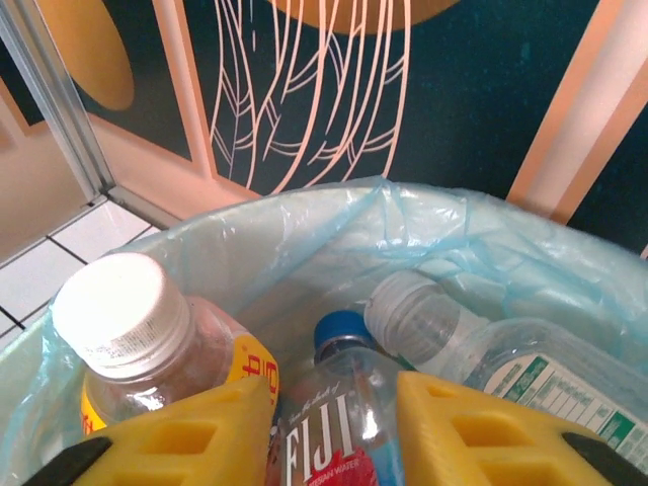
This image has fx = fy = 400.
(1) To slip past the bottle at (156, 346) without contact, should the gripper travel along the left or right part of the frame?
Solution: right
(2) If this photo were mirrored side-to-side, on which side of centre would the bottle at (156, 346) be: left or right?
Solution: right
